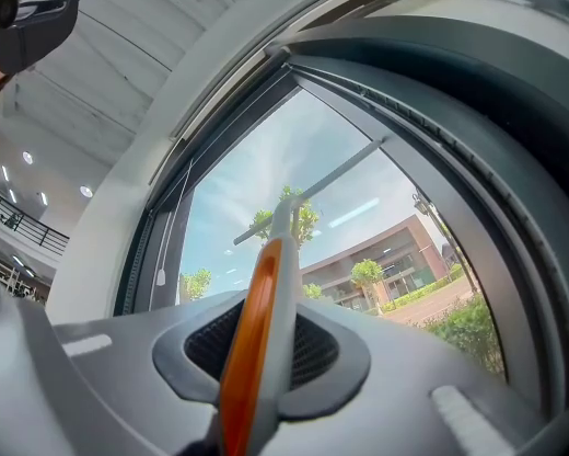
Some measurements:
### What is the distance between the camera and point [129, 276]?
17.7 in

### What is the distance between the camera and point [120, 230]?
20.2 in

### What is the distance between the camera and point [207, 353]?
2.7 in

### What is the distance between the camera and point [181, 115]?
34.9 in

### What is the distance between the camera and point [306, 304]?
3.5 in

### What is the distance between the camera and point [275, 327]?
3.0 in

